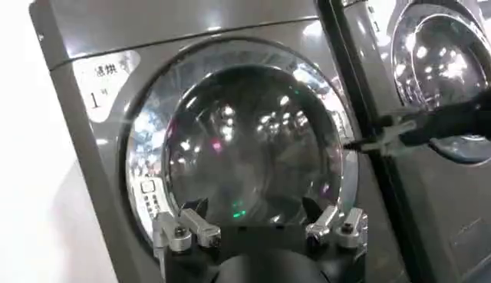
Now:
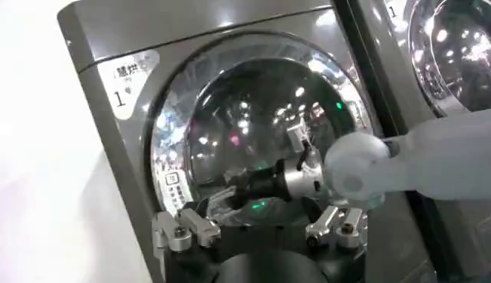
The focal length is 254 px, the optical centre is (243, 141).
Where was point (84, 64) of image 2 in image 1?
[57, 61]
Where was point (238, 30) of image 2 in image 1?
[225, 35]
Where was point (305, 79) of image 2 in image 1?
[290, 88]
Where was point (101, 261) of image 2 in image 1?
[71, 269]
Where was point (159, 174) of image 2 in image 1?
[135, 180]
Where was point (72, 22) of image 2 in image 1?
[46, 16]
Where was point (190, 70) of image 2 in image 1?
[174, 73]
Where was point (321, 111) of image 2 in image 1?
[305, 120]
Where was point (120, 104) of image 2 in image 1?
[95, 106]
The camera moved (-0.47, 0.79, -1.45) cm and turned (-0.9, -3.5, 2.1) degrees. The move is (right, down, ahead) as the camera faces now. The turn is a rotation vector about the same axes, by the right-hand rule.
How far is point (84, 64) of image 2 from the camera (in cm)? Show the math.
In image 1: (57, 61)
Lens distortion: small
Corrected for the turn = (57, 61) rotated by (0.9, 3.5, -2.1) degrees = (76, 66)
Parallax in x = 76 - 84 = -8 px, too small to triangulate
Estimated depth ≈ 50.4 cm
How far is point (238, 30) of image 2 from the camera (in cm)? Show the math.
In image 1: (225, 35)
Lens distortion: small
Corrected for the turn = (225, 35) rotated by (0.9, 3.5, -2.1) degrees = (237, 31)
Parallax in x = 237 - 238 = -1 px, too small to triangulate
Estimated depth ≈ 58.0 cm
